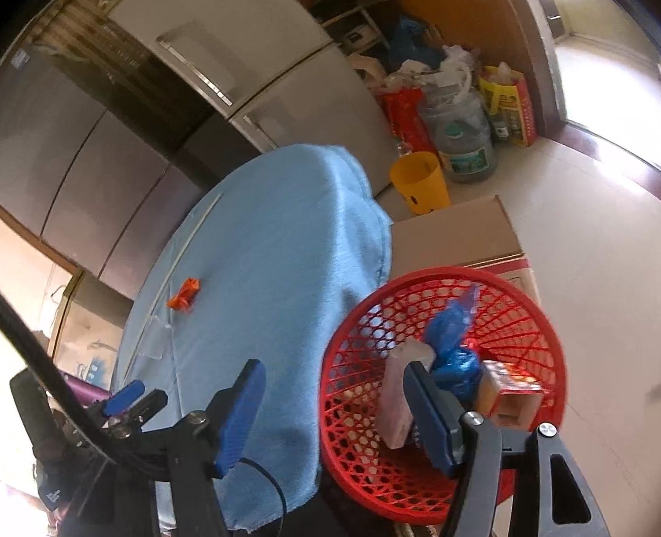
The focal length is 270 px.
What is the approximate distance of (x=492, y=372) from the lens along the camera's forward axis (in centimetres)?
21.0

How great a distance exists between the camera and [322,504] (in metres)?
0.18

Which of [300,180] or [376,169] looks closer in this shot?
[300,180]

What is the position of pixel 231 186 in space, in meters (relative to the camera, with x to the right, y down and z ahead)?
(-0.259, -0.220, 0.659)

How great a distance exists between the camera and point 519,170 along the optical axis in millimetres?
864

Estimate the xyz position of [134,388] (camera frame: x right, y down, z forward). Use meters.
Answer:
(-0.218, 0.126, 0.218)

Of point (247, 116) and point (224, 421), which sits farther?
point (247, 116)

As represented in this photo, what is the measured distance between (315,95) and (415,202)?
55.4 cm

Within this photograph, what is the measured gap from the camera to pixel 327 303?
10.20 inches

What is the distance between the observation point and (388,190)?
1.20m

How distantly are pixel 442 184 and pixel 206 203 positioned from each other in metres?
0.79

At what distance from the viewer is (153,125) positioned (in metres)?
1.16

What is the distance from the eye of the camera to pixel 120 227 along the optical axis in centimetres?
77.9

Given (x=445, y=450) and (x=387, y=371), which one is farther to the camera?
(x=387, y=371)

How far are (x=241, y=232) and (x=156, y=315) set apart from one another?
0.32m

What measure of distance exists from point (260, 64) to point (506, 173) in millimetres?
1030

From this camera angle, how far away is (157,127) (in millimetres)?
1174
